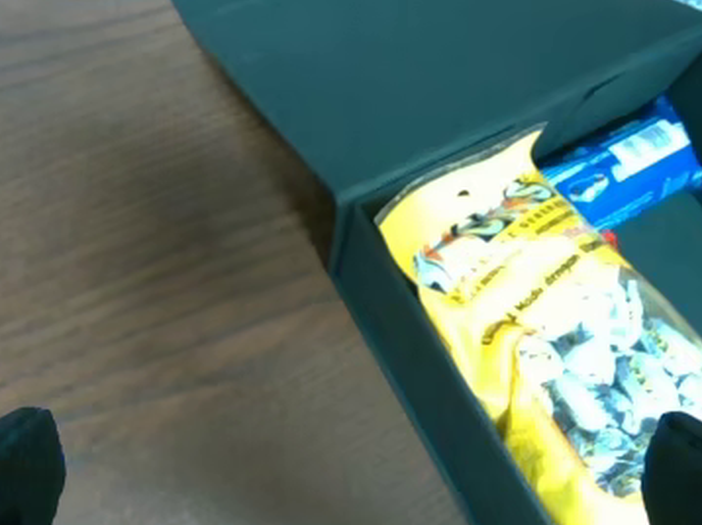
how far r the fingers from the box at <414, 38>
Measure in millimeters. 253 millimeters
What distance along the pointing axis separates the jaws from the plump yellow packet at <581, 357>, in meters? 0.115 meters
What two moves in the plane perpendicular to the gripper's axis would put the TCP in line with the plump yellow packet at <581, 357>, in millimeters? right: 85 millimeters / down: 75 millimeters
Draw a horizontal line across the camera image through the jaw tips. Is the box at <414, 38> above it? yes
